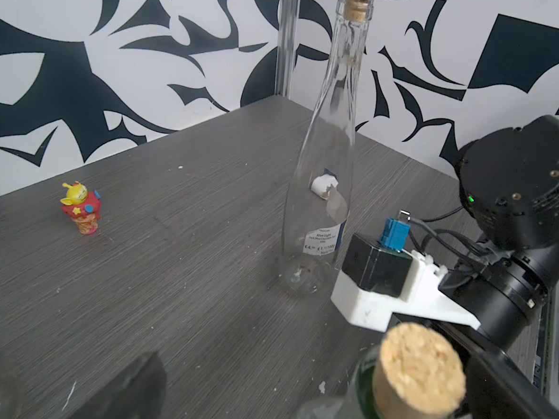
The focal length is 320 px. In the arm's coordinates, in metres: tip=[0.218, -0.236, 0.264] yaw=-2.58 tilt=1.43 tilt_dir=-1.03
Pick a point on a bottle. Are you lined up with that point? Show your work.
Bottle: at (413, 387)
Where the gripper would land if lowered straight down: below the picture
Offset right in the picture ≈ 0.028 m
Offset up in the picture ≈ -0.006 m, after correcting for the viewing angle (in raw pixels, the point is above the landing spot)
Picture right, in the arm's axes = (cos(yaw), sin(yaw)) = (cos(-2.58), sin(-2.58)) = (-0.846, -0.533)
Picture up, in the arm's axes = (-sin(yaw), cos(yaw)) = (0.533, -0.846)
Move = offset right × picture right + offset up × picture up = 0.028 × (-0.846, -0.533) + (-0.006) × (0.533, -0.846) = (-0.027, -0.010) m
Target = tip + move = (0.218, -0.236) + (-0.027, -0.010) = (0.191, -0.246) m
Length of the move = √((-0.027)² + (-0.010)²) = 0.029 m
Lined up (within 0.02 m)? 0.029 ≥ 0.02, so no
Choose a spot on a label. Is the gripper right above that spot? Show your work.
Label: at (321, 241)
Where the gripper would land if lowered straight down: below the picture
Offset right in the picture ≈ 0.031 m
Offset up in the picture ≈ 0.205 m
Picture right, in the arm's axes = (cos(yaw), sin(yaw)) = (cos(-2.58), sin(-2.58)) = (-0.846, -0.533)
Picture up, in the arm's axes = (-sin(yaw), cos(yaw)) = (0.533, -0.846)
Move = offset right × picture right + offset up × picture up = 0.031 × (-0.846, -0.533) + 0.205 × (0.533, -0.846) = (0.083, -0.190) m
Target = tip + move = (0.218, -0.236) + (0.083, -0.190) = (0.301, -0.426) m
Length of the move = √(0.083² + (-0.190)²) = 0.207 m
Lined up (within 0.02 m)? 0.207 ≥ 0.02, so no
